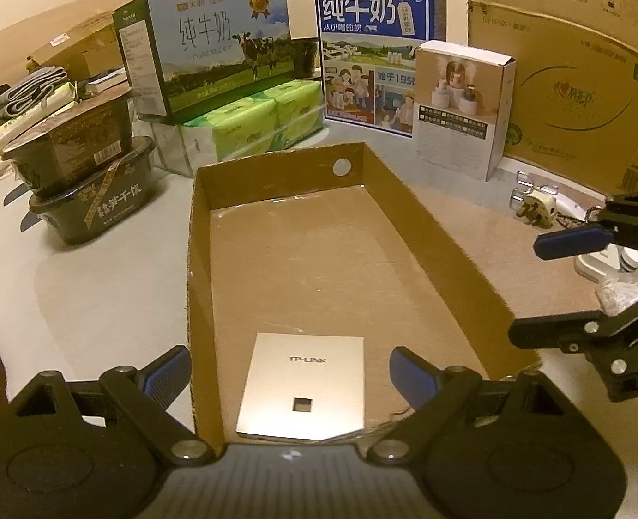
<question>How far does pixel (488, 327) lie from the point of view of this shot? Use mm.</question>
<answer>238 millimetres.</answer>
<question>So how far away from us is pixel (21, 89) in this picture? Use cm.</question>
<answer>62.0 centimetres.</answer>
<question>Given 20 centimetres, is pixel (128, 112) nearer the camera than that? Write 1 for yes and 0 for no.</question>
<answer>0</answer>
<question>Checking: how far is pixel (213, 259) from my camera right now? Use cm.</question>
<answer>35.1 centimetres.</answer>
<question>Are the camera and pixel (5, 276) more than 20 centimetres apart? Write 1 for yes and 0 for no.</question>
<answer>1</answer>
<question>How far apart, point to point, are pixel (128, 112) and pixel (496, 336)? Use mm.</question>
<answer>503 millimetres.</answer>
